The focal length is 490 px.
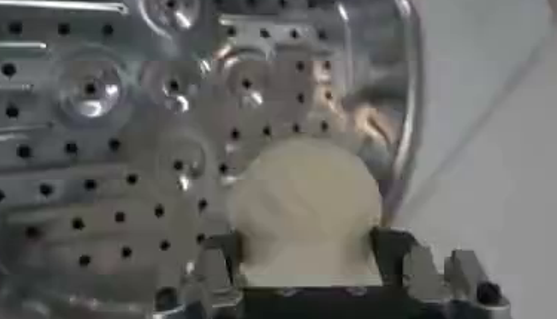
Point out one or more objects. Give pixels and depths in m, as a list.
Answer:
- perforated tray (121, 92): 0.295 m
- baozi (306, 208): 0.187 m

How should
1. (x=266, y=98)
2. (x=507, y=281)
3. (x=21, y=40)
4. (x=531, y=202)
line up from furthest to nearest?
(x=531, y=202), (x=507, y=281), (x=266, y=98), (x=21, y=40)

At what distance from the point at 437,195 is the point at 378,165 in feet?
1.02

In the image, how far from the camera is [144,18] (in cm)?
29.5

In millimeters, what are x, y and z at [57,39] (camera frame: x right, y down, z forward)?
(-127, -69, 274)

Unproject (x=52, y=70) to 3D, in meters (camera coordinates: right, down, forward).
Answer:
(-0.129, -0.051, 0.276)

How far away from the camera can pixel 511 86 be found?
0.68m

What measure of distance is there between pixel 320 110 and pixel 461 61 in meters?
0.36

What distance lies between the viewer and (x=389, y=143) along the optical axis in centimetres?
32.4

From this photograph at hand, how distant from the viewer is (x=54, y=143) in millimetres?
283

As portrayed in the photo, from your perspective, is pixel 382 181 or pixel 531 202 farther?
pixel 531 202

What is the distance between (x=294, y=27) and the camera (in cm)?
34.6

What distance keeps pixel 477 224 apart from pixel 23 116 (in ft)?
1.51

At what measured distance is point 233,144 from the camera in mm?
331

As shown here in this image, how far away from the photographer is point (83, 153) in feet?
0.96

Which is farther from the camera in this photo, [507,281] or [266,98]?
[507,281]

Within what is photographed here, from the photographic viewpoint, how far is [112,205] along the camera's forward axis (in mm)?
305

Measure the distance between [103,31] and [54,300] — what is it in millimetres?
161
